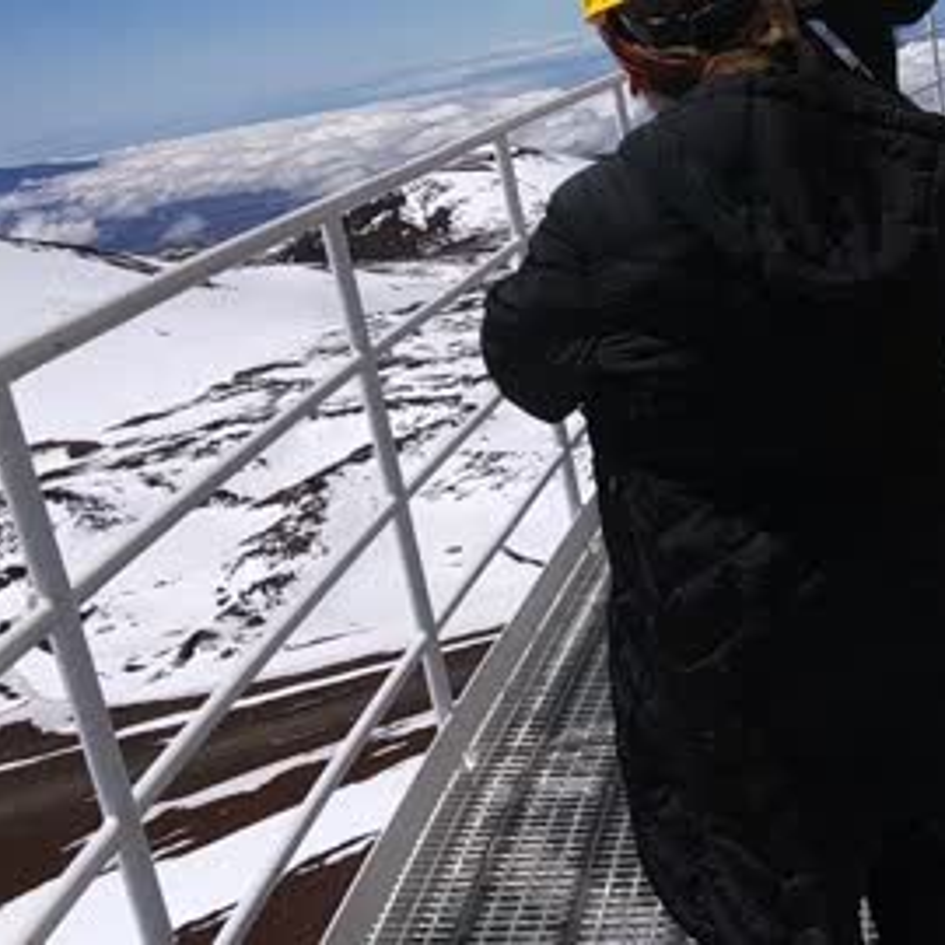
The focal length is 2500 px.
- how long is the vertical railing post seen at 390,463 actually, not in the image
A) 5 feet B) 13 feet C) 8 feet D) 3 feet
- D
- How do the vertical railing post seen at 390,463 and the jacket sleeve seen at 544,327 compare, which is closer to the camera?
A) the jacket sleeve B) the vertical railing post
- A
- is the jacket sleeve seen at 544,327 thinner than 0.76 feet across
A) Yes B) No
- A
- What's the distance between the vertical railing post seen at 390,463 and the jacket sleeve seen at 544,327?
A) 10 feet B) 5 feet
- B
